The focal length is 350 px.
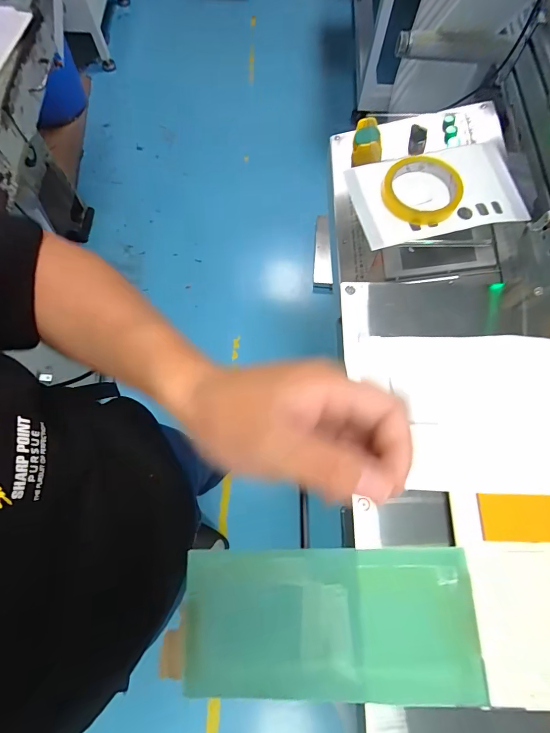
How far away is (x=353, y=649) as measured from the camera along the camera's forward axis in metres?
0.239

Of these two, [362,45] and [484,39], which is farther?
[362,45]

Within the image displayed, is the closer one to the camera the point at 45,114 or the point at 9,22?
the point at 9,22

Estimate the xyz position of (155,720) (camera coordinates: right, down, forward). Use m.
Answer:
(-0.141, 0.417, 0.417)

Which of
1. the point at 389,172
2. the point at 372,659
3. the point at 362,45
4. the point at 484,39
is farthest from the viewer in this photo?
the point at 362,45

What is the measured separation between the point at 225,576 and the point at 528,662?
0.205m

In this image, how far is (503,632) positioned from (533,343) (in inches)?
8.42

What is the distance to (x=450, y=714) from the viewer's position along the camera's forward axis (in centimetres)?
24.7

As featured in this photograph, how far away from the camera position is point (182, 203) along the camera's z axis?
5.845 ft

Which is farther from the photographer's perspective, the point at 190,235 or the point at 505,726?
the point at 190,235

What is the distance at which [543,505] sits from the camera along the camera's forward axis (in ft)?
0.845

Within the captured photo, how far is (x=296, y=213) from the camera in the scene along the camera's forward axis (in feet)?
5.528

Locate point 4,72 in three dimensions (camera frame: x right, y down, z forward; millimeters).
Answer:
(-557, -607, 730)

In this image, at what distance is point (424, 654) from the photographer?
0.771 ft

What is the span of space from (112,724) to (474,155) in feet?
2.750

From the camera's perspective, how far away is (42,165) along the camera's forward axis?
1412 millimetres

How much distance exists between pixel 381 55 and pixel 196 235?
4.093 feet

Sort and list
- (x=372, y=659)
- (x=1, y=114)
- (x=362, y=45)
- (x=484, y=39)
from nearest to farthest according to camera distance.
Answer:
(x=372, y=659) < (x=1, y=114) < (x=484, y=39) < (x=362, y=45)

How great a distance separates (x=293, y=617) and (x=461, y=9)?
1661mm

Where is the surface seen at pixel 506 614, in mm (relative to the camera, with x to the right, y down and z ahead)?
(156, 167, 238)

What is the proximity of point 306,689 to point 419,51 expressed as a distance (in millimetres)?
1787

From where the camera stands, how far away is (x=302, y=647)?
0.240 metres

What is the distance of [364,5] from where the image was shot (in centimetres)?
169.0
